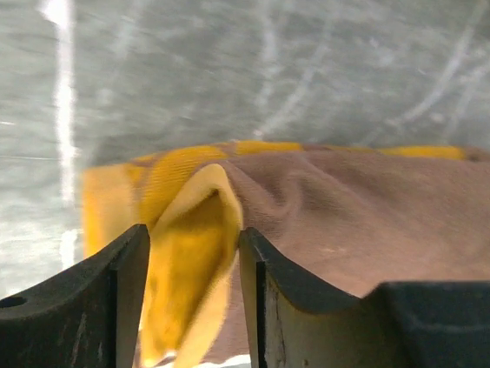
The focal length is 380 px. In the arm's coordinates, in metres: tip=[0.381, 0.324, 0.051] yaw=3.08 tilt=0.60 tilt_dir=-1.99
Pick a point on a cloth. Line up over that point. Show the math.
Cloth: at (412, 212)
Going straight down, the gripper lands at: (184, 217)
Offset right in the image ≈ 0.118 m
Offset up in the image ≈ -0.007 m
Image right, in the arm's axes = (cos(yaw), sin(yaw)) = (cos(3.08), sin(3.08)) = (-0.998, 0.062)
Image up, in the arm's axes = (-sin(yaw), cos(yaw)) = (-0.062, -0.998)
Move = offset right · image right + offset up · image up = 0.118 · (-0.998, 0.062) + (-0.007) · (-0.062, -0.998) = (-0.117, 0.014) m
Target = tip + move = (0.381, 0.324) + (-0.117, 0.014) = (0.264, 0.338) m
Distance to move = √((-0.117)² + 0.014²) = 0.118 m
Lined up already (within 0.02 m)? 0.118 ≥ 0.02, so no
